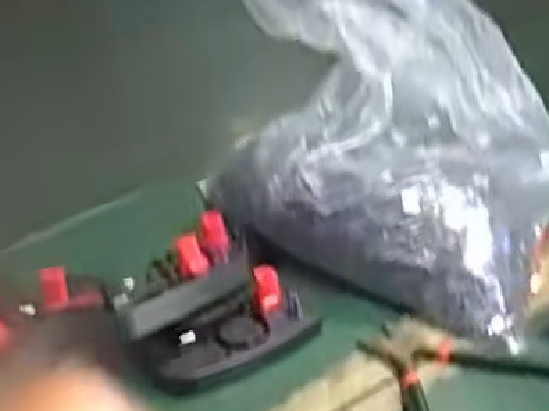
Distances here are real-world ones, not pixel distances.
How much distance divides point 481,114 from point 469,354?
194 millimetres

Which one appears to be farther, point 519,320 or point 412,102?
point 412,102

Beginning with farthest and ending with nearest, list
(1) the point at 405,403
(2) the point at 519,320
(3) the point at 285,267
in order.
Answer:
1. (3) the point at 285,267
2. (2) the point at 519,320
3. (1) the point at 405,403

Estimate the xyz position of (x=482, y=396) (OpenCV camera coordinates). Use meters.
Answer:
(0.117, 0.108, 0.535)

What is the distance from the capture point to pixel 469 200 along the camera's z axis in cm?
59.7

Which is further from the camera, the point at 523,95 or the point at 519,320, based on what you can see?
the point at 523,95

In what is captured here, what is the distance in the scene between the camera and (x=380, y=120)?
62.5 cm

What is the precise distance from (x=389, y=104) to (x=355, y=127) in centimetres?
2.6

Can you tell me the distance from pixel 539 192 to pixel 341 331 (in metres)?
0.16

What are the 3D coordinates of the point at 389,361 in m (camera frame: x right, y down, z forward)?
(0.068, 0.092, 0.557)

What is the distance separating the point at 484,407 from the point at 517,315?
3.02 inches

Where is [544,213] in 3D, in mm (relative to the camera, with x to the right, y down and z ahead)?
(174, 5, 622)

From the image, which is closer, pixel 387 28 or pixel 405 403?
pixel 405 403

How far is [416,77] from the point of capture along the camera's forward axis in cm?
67.0

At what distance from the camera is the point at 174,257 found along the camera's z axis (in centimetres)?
60.8

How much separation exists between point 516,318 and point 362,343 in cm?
9.5

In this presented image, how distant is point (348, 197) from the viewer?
0.60 metres

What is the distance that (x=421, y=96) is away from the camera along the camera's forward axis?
2.182ft

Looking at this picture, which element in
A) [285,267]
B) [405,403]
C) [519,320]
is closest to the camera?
[405,403]

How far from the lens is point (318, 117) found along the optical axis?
2.159 ft

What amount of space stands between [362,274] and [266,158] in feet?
0.34

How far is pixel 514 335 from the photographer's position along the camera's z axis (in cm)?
56.9

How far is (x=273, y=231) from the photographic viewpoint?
633mm
